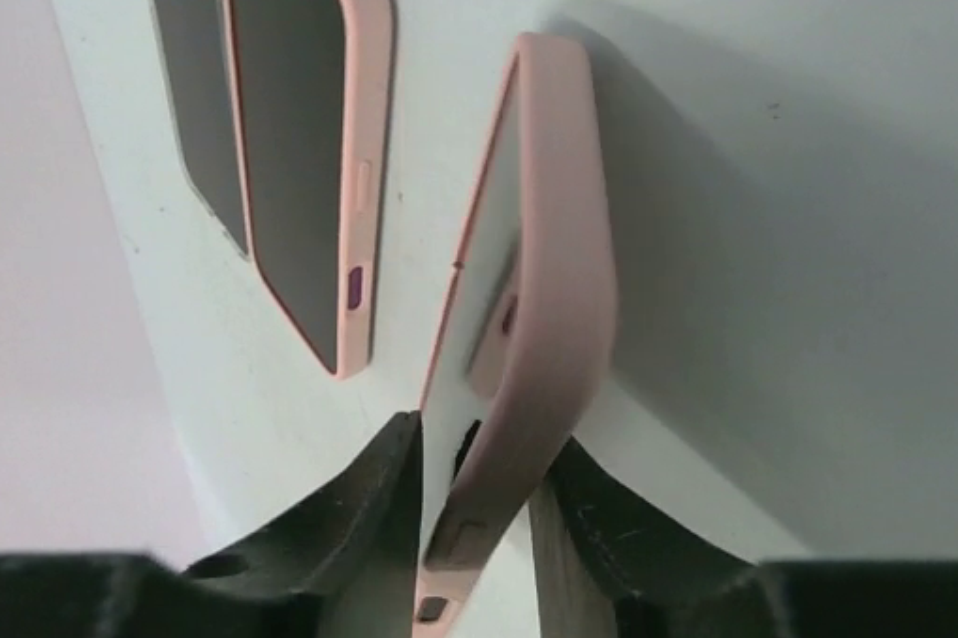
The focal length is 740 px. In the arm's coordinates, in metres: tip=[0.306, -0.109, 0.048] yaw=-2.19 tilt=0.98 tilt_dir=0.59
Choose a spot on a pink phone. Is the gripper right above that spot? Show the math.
Pink phone: at (307, 12)
Spot straight below the gripper: (590, 372)
Error right in the picture: about -0.095 m
Error up in the picture: about 0.064 m
Picture right, in the arm's axes = (cos(yaw), sin(yaw)) = (cos(-2.19), sin(-2.19)) = (-0.580, -0.814)
Picture up, in the arm's axes = (-sin(yaw), cos(yaw)) = (0.814, -0.580)
Move = error right * picture right + error up * picture up = -0.095 * (-0.580, -0.814) + 0.064 * (0.814, -0.580) = (0.107, 0.040) m
New position = tip + move = (0.306, -0.109) + (0.107, 0.040) = (0.413, -0.069) m
Distance to move = sqrt(0.107^2 + 0.040^2) = 0.114 m
Lined up (within 0.02 m)? 0.114 >= 0.02, so no
